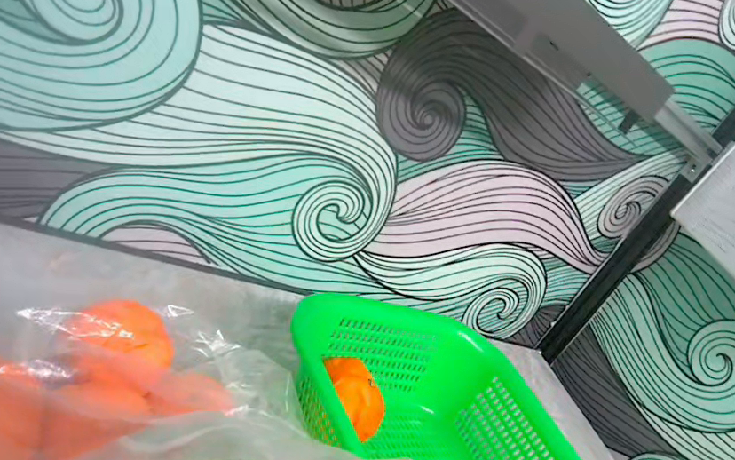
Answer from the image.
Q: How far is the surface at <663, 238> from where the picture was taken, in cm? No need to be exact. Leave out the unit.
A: 88
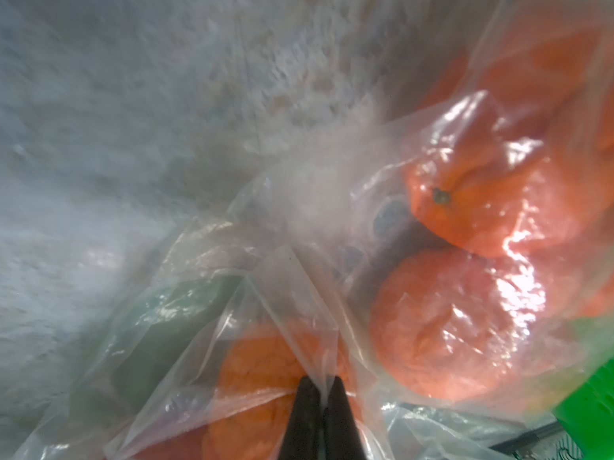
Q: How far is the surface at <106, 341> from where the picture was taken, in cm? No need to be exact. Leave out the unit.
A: 12
